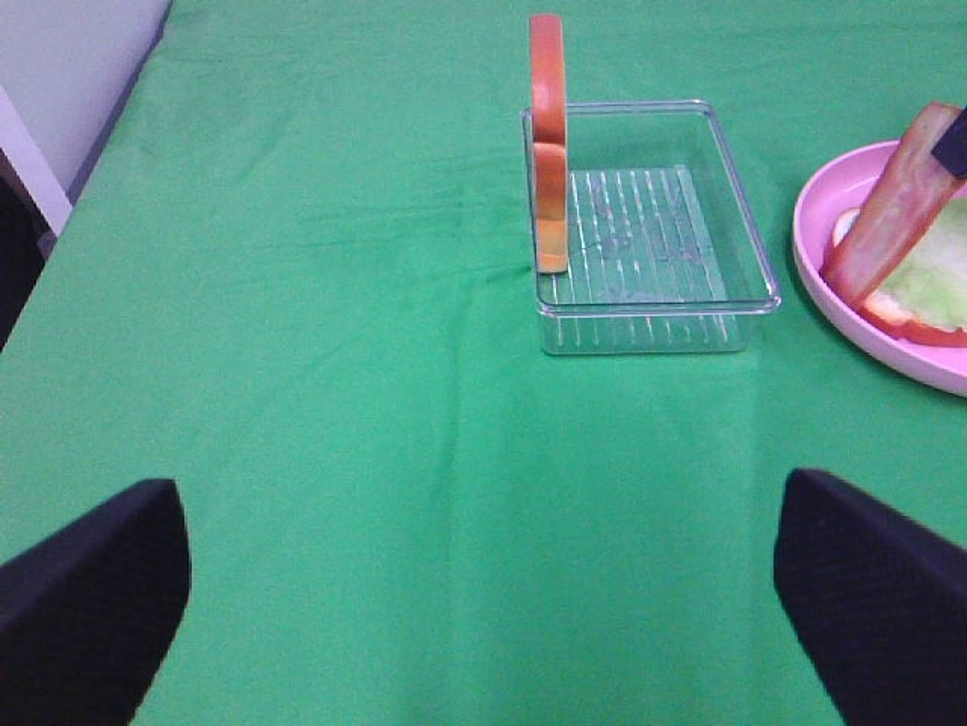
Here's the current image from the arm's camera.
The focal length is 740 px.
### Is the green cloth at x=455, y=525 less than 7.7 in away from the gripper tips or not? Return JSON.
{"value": false}

